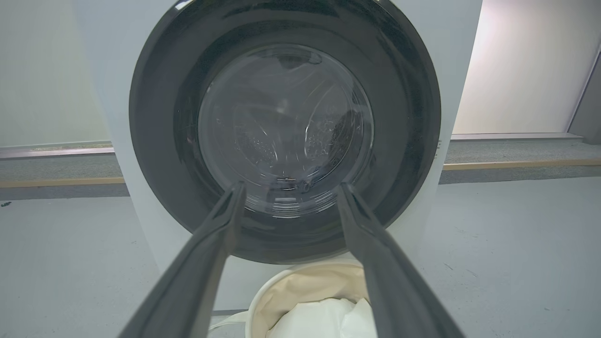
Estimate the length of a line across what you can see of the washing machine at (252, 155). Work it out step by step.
True size: about 58.2 cm
Edges: (116, 155), (444, 155)
Size in pixels = 444 - 116 = 328 px
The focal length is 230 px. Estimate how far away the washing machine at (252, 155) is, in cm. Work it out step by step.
Depth = focal length * true size / size in pixels = 230 * 58.2 / 328 = 40.8 cm
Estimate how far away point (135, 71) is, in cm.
31.1
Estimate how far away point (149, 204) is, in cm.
43.6
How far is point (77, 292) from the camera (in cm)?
71.1
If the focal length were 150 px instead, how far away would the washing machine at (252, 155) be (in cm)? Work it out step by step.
Depth = focal length * true size / size in pixels = 150 * 58.2 / 328 = 26.6 cm
